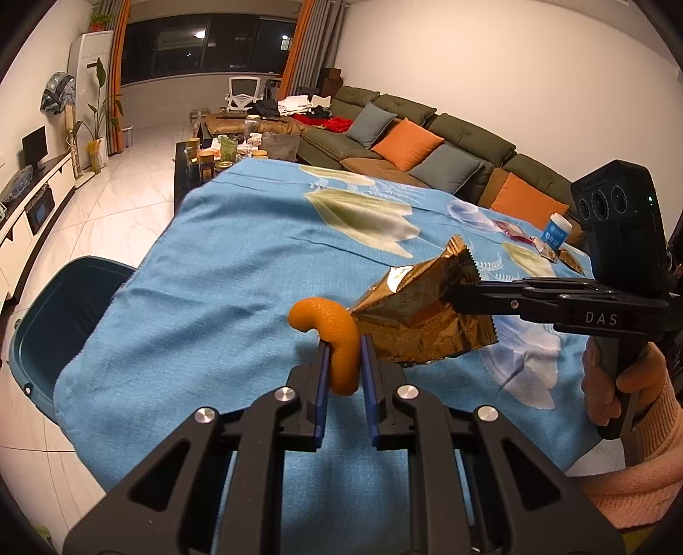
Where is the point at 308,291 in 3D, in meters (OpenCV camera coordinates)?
(-0.027, 0.012, 0.194)

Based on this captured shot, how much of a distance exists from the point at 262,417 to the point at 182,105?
475.5 cm

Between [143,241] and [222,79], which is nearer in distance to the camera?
[143,241]

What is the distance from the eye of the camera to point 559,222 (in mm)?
400

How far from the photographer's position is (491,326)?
14.9 cm

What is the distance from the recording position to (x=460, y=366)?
0.17m

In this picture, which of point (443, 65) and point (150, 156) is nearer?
point (443, 65)

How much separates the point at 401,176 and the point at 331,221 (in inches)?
57.92

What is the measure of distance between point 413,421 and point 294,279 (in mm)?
152

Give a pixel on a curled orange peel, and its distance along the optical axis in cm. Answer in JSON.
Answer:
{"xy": [328, 333], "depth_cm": 11.4}

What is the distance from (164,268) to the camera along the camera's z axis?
172 millimetres

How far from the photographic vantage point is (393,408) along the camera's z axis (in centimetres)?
7.4

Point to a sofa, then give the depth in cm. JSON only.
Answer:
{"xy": [469, 135], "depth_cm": 151.9}

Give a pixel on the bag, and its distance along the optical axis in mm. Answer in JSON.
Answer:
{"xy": [422, 316], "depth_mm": 152}

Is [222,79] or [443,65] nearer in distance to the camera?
[443,65]

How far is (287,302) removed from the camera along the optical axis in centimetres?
18.2

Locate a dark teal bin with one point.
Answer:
[51,316]

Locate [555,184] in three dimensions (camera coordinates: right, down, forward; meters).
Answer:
(1.266, -0.545, 1.128)

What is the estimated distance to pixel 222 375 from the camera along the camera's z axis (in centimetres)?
12.8

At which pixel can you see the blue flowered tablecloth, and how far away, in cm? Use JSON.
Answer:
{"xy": [239, 265], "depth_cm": 19.3}

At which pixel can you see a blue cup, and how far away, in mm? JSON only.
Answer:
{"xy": [557, 230], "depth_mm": 407}

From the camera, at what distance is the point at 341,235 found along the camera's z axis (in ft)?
0.87

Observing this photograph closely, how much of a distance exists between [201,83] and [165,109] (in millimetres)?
710
